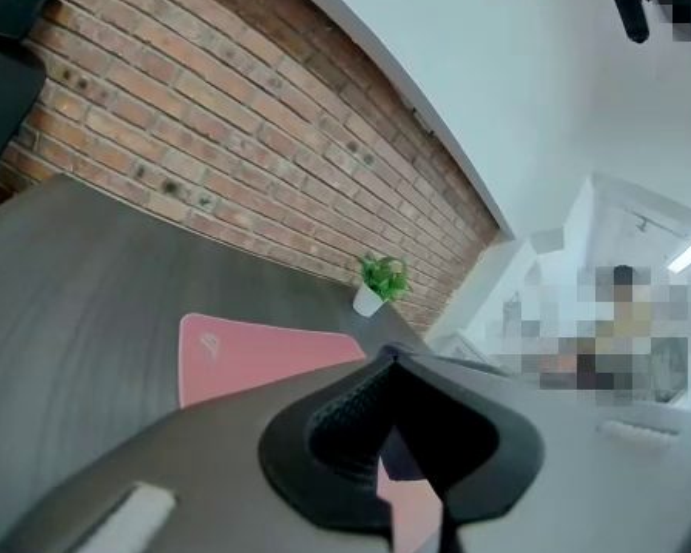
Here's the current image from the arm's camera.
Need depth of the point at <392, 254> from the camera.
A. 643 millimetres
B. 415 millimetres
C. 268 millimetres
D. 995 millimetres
D.
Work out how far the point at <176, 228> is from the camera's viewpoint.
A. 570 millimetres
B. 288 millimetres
A.
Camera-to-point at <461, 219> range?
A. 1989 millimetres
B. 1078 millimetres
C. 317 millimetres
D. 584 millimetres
B.
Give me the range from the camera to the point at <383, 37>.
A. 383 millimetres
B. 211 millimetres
A.
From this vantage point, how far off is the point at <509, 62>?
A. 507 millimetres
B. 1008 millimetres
A.
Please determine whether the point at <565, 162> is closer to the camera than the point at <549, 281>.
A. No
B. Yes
B.
